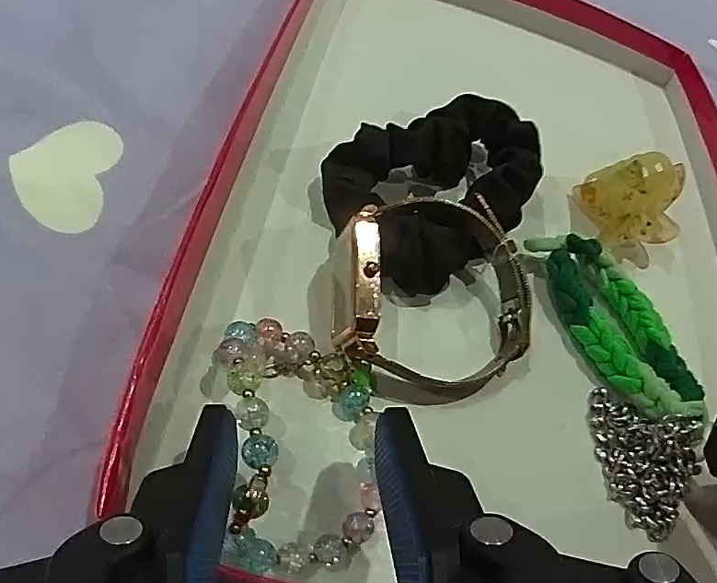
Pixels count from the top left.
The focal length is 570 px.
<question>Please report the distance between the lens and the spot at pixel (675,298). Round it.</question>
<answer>20cm</answer>
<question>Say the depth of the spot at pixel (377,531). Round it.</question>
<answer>13cm</answer>
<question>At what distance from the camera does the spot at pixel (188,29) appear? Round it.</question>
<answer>20cm</answer>
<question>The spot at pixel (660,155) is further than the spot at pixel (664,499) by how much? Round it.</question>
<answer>4cm</answer>
